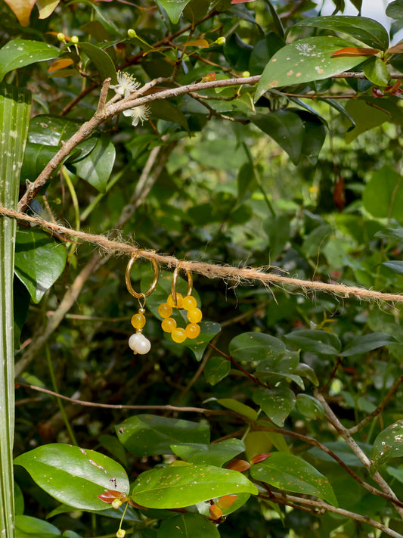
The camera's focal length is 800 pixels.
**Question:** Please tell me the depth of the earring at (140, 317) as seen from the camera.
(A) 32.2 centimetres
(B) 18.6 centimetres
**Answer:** A

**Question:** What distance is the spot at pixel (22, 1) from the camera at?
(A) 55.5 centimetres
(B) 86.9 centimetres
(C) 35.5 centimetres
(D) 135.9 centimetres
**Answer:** C

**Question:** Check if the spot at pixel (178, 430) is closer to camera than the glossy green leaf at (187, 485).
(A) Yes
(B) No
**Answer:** B

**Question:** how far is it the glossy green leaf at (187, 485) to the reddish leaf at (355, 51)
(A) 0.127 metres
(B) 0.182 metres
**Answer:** B

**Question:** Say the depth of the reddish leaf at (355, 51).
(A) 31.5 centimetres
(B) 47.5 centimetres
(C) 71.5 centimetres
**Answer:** A

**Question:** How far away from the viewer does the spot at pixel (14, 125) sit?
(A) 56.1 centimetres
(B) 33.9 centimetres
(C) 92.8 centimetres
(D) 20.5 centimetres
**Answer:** B

